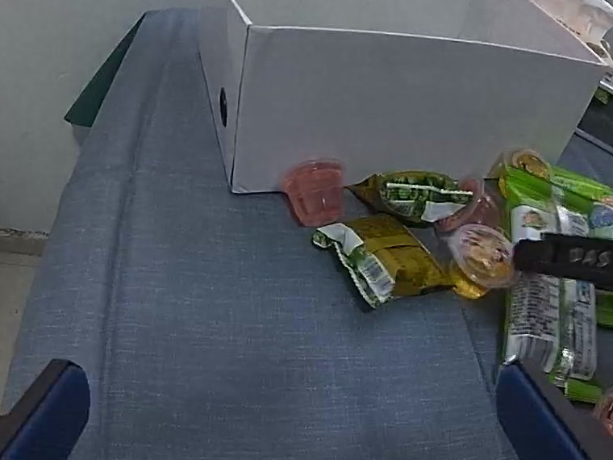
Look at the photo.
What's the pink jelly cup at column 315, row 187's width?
35 mm
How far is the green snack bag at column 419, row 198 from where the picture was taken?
312 mm
